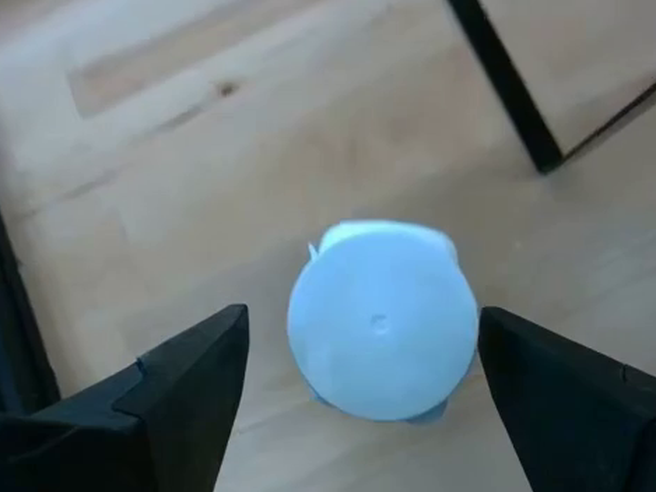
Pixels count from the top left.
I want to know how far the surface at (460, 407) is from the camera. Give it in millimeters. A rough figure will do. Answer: 167 mm
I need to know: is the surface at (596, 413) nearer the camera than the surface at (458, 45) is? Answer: yes
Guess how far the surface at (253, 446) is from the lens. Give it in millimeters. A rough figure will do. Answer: 180 mm
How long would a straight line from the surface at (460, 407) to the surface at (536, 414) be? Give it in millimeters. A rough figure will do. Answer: 91 mm
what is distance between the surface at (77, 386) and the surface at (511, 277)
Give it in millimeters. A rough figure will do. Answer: 183 mm
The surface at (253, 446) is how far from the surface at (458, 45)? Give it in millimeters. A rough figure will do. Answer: 180 mm
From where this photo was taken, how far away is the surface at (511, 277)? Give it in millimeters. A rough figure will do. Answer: 169 mm
